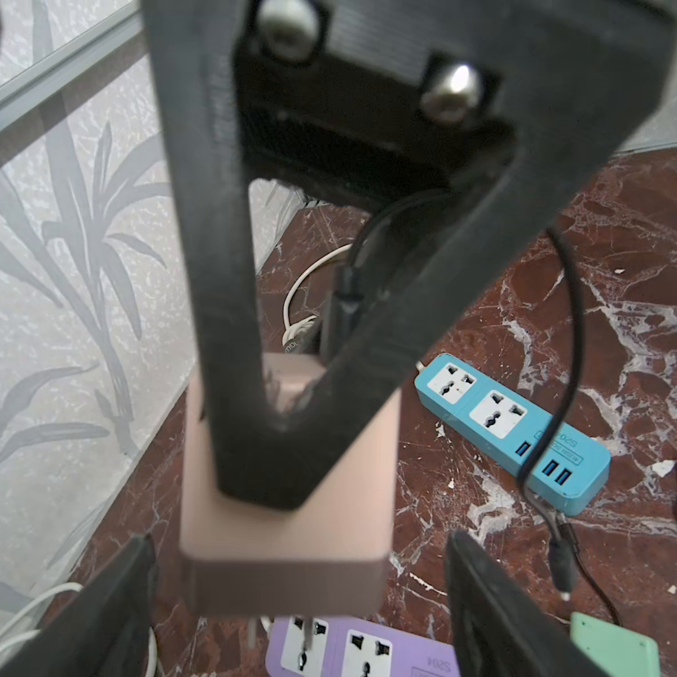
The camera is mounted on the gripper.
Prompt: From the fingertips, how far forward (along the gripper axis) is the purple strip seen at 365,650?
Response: 8.6 centimetres.

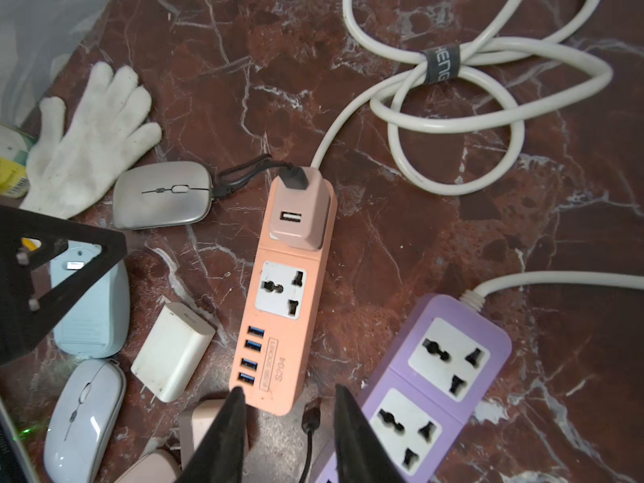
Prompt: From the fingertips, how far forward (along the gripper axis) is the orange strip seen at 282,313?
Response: 9.0 centimetres.

